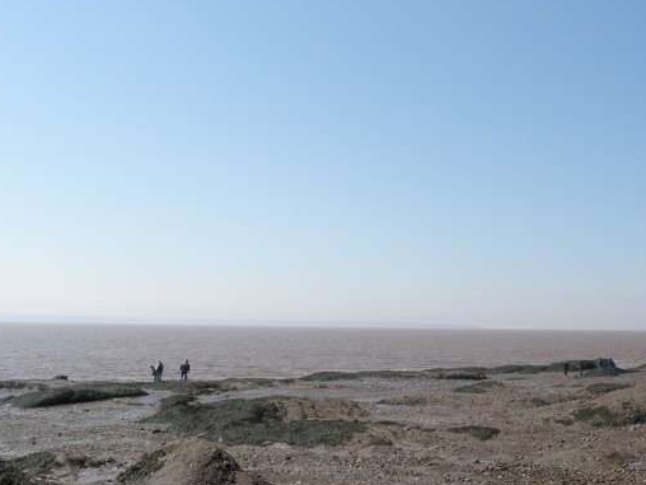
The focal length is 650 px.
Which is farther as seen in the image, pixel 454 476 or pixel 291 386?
pixel 291 386

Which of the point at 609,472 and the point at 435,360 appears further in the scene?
the point at 435,360

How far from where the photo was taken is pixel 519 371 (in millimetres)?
52627

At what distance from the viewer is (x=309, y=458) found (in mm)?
17801

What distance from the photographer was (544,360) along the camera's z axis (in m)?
75.2

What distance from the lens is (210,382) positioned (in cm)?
4376

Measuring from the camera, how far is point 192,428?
79.4ft

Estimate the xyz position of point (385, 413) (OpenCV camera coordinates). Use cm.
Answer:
(280, 746, 2778)

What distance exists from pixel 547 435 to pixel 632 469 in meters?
5.22

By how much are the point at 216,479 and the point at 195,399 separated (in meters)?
22.7

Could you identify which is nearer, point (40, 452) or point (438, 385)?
point (40, 452)

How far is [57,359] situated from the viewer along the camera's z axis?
258ft

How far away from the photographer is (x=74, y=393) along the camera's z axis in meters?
35.7

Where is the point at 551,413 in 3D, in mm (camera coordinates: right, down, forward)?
(8665, 6505, 23250)

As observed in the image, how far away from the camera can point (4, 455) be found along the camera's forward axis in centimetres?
2084

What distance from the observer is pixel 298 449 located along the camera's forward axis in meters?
19.3

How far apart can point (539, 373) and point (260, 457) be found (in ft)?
126

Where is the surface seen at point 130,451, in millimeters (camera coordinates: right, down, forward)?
(-5256, 5889, 18972)

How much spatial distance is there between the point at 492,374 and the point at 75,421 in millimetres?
32883

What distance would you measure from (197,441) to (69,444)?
25.6ft

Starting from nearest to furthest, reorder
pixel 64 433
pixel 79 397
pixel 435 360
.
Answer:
pixel 64 433 < pixel 79 397 < pixel 435 360

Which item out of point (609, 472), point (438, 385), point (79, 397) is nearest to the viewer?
point (609, 472)

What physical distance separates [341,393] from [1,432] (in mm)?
18048
